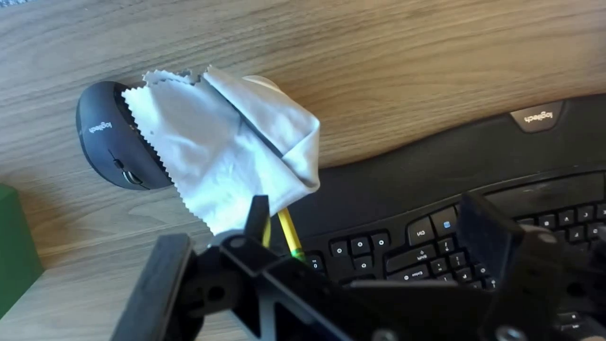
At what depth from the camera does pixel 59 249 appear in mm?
376

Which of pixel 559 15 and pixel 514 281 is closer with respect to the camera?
pixel 514 281

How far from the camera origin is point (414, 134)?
0.33 meters

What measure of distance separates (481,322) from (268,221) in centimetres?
7.8

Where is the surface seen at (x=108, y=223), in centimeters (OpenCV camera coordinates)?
(-20.3, 5.6, 36.4)

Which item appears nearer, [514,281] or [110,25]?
[514,281]

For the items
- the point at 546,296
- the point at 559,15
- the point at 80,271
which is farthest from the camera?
the point at 80,271

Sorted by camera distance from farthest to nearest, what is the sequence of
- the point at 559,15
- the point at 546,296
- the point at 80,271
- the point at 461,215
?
the point at 80,271 → the point at 559,15 → the point at 461,215 → the point at 546,296

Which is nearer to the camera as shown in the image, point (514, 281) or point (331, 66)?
point (514, 281)

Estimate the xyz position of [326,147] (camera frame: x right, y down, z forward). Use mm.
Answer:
(24, -22, 336)

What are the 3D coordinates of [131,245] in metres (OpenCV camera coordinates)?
(-0.184, 0.081, 0.375)

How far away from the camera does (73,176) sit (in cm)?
34.4

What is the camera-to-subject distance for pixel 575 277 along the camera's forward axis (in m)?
0.11

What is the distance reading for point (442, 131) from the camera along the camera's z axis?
331 mm

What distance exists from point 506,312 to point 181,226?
1.122 ft

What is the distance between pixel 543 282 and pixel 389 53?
0.25 meters

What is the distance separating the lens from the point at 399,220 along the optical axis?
335mm

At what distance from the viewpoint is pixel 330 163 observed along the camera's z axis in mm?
343

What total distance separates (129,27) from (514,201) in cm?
37.4

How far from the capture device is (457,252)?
0.34 m

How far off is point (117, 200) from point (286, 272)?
32.0cm

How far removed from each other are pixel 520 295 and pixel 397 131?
0.854ft

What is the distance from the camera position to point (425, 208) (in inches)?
12.98
